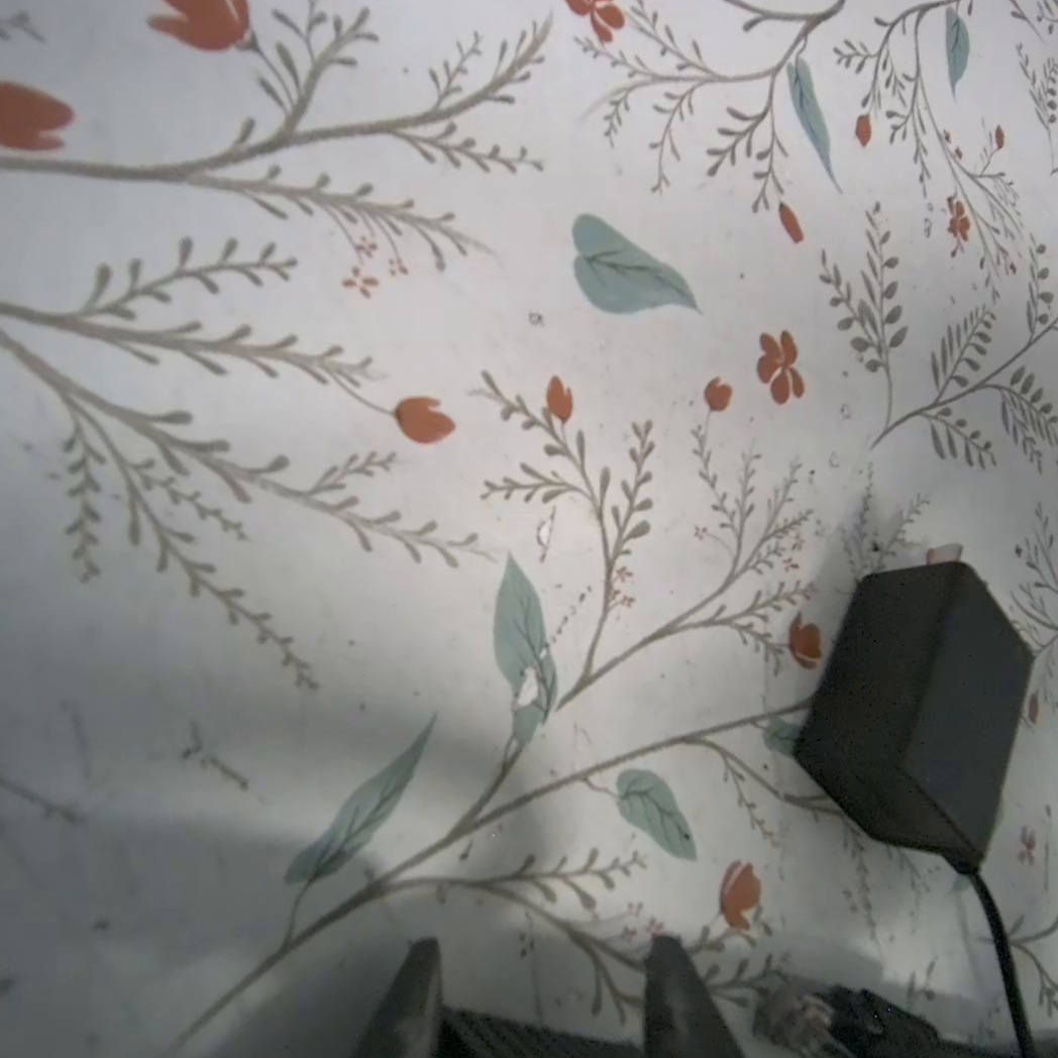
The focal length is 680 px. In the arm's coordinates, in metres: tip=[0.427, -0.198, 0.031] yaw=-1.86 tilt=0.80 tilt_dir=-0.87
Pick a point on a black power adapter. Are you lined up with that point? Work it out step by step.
Black power adapter: at (914, 708)
Going straight down, the gripper lands at: (487, 951)
Gap right in the image ~ 0.080 m
Gap up in the image ~ 0.035 m
Image right, in the arm's axes = (cos(yaw), sin(yaw)) = (cos(-1.86), sin(-1.86)) = (-0.285, -0.958)
Image up, in the arm's axes = (-sin(yaw), cos(yaw)) = (0.958, -0.285)
Move = gap right * image right + gap up * image up = 0.080 * (-0.285, -0.958) + 0.035 * (0.958, -0.285) = (0.011, -0.087) m
Target = tip + move = (0.427, -0.198) + (0.011, -0.087) = (0.438, -0.285) m
Length of the move = sqrt(0.011**2 + (-0.087)**2) = 0.088 m
Lined up (within 0.02 m)? 0.088 >= 0.02, so no
